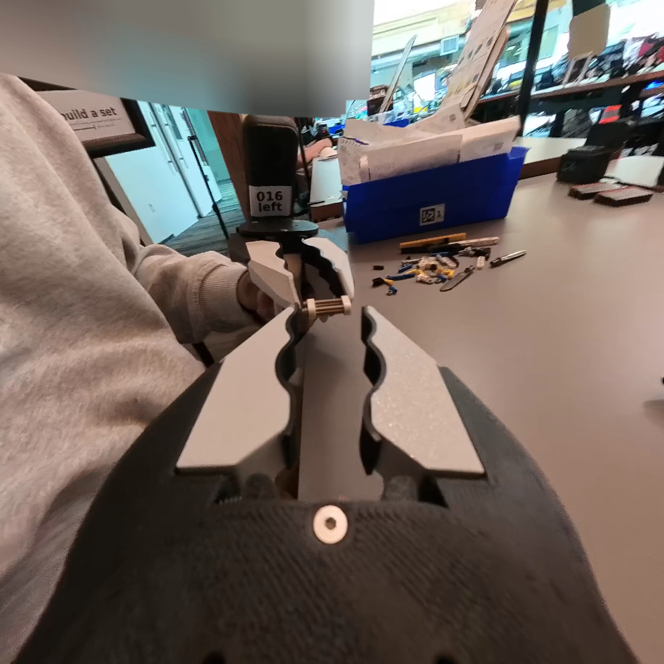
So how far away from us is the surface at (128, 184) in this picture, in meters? It's roughly 3.420 meters from the lens.
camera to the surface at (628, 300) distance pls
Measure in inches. It's about 10.6 inches away.
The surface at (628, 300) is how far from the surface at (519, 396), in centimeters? Close to 17.7 centimeters.
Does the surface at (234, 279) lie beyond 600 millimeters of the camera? No.
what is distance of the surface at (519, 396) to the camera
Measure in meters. It's roughly 0.209 meters from the lens.
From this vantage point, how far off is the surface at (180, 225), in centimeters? That's 430.5 centimeters.
